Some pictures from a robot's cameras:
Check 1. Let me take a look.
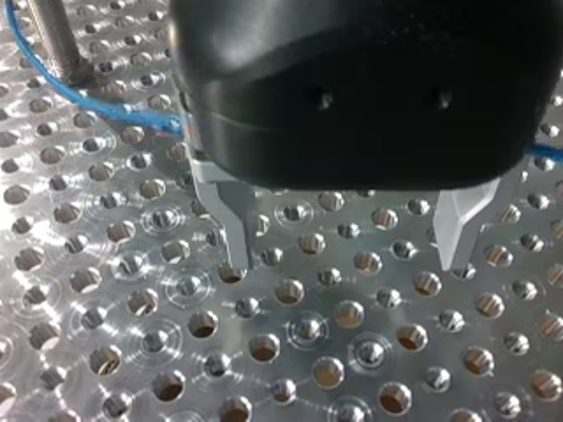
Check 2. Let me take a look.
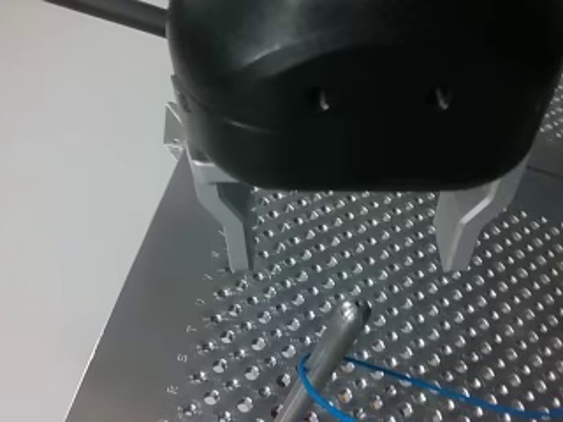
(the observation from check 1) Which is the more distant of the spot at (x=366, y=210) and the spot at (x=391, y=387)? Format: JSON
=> {"estimate": "spot at (x=366, y=210)"}
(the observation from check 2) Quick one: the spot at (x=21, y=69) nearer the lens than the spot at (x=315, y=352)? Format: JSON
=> {"estimate": false}
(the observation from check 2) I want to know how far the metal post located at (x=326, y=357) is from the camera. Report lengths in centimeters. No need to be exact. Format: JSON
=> {"estimate_cm": 21}
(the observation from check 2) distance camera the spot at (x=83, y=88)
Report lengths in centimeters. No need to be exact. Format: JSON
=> {"estimate_cm": 48}
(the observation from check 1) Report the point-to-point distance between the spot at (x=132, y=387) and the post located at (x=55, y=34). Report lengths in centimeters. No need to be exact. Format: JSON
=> {"estimate_cm": 13}
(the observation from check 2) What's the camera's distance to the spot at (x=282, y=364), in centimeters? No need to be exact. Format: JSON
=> {"estimate_cm": 33}
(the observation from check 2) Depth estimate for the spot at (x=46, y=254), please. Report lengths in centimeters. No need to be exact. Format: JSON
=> {"estimate_cm": 36}
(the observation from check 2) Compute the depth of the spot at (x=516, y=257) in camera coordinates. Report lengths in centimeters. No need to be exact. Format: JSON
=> {"estimate_cm": 44}
